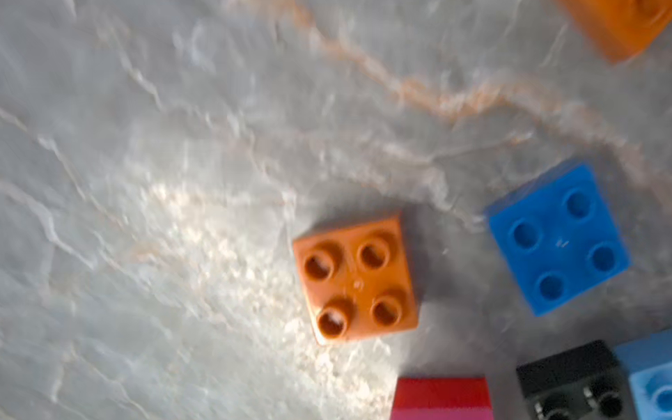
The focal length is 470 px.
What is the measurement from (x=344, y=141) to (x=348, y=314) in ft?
0.167

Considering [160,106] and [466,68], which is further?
[160,106]

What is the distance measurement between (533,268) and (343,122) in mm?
72

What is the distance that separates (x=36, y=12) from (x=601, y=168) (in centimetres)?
17.8

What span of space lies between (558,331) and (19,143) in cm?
18.5

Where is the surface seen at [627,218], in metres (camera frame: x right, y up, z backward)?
(0.093, -0.002, -0.135)

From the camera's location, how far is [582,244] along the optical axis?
121mm

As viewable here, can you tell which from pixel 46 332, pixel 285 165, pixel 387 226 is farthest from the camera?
pixel 46 332

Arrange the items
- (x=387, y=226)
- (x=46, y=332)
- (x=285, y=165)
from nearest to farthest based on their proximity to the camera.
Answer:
(x=387, y=226) → (x=285, y=165) → (x=46, y=332)

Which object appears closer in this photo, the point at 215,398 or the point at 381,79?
the point at 381,79

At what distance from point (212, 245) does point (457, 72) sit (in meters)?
0.095

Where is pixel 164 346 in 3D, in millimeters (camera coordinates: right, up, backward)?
(-58, -45, -177)

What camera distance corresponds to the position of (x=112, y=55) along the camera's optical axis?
16.5cm

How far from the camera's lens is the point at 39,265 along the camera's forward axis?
7.16 inches

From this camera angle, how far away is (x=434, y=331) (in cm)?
15.4

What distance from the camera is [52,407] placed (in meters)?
0.190

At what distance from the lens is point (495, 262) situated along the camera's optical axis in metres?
0.147

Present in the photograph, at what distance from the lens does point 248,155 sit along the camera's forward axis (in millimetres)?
160

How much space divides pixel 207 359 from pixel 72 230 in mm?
59

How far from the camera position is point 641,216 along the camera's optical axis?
0.134 metres

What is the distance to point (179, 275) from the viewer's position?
171 mm

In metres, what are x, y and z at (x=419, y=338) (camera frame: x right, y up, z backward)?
(0.030, -0.041, -0.156)

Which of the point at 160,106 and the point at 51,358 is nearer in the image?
the point at 160,106
